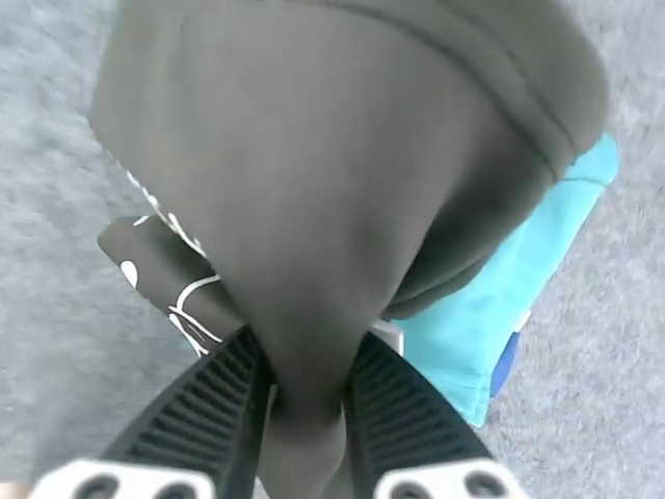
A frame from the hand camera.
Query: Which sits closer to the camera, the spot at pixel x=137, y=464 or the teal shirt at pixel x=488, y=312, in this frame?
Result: the spot at pixel x=137, y=464
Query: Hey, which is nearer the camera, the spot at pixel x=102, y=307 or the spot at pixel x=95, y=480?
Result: the spot at pixel x=95, y=480
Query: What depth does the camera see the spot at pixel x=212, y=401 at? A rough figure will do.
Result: 0.09 meters
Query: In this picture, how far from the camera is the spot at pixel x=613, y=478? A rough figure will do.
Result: 0.35 meters
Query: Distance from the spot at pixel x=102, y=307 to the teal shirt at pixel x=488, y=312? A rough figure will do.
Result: 0.20 meters
